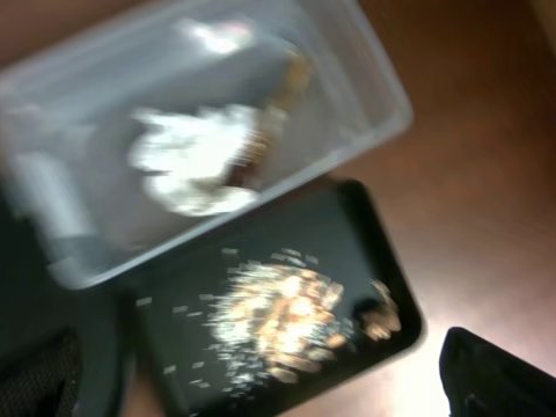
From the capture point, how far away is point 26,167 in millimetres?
292

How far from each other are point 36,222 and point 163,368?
20.2 cm

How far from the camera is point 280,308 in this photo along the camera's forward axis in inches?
15.72

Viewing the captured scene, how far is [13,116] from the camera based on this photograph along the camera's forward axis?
310 mm

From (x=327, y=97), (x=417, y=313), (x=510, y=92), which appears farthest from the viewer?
(x=510, y=92)

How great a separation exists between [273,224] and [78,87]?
0.796 feet

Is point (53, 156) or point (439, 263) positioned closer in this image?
point (53, 156)

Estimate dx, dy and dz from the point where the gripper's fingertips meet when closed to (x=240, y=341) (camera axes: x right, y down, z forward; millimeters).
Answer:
(-35, 105, 300)

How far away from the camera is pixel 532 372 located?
71 mm

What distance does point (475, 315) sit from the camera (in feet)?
1.449

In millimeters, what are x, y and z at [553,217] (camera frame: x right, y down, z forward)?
(334, 11, 470)

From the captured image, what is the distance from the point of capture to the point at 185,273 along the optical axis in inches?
15.62

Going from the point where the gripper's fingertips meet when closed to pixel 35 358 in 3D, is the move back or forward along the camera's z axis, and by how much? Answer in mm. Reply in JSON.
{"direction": "back", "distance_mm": 22}

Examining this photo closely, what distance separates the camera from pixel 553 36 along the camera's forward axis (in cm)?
49.0

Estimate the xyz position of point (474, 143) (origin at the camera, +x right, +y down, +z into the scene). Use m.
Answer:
(0.237, -0.079, 0.465)

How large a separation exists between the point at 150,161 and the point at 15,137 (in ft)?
0.373

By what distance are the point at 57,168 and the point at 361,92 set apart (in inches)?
12.51

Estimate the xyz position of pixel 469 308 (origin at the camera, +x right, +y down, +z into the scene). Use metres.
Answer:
(0.220, 0.115, 0.442)

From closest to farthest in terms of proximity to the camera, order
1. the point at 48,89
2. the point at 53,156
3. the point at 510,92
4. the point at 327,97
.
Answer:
the point at 48,89 → the point at 53,156 → the point at 327,97 → the point at 510,92

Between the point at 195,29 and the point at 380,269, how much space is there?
0.320 metres

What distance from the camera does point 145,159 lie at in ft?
1.205

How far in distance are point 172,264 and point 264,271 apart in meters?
0.099

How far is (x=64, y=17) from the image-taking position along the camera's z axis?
0.410 m

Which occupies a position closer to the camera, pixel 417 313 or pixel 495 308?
pixel 417 313

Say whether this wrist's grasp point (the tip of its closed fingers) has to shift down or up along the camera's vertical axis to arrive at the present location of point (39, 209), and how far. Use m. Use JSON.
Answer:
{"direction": "up", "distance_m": 0.034}

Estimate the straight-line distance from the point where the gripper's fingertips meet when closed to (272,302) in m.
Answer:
0.312

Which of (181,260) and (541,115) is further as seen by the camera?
(541,115)
